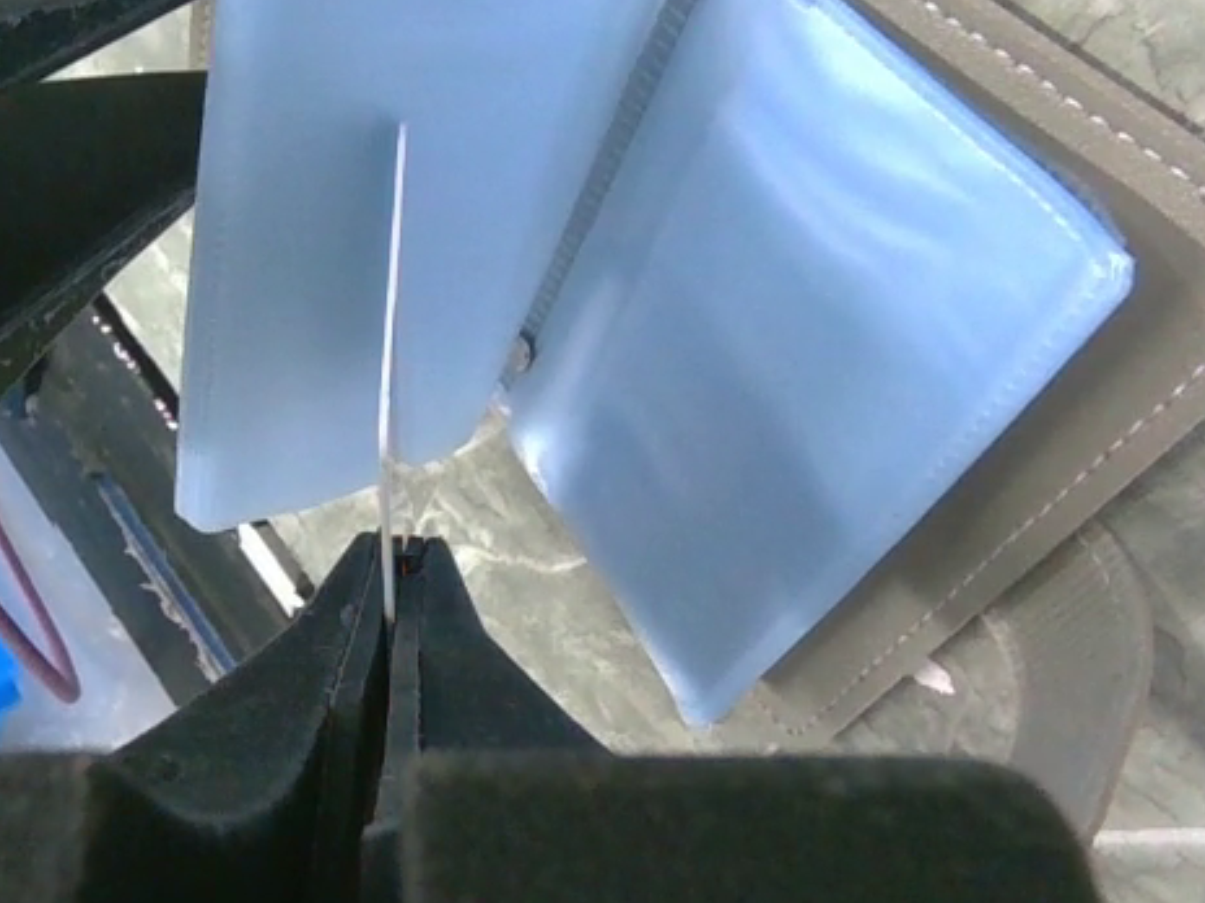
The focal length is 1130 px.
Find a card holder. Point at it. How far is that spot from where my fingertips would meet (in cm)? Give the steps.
Where the fingertips would meet: at (400, 557), depth ~ 14.9 cm
Card holder: at (785, 265), depth ~ 13.6 cm
Forward = object depth - fingertip depth = 13.6 - 14.9 = -1.3 cm
Right of the fingertips ~ 4.7 cm
Down from the fingertips ~ -3.7 cm
Straight-line distance = sqrt(forward**2 + right**2 + down**2) = sqrt((-1.3)**2 + 4.7**2 + (-3.7)**2) = 6.1 cm
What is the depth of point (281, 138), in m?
0.126
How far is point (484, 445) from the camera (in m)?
0.219
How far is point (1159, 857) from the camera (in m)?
0.142
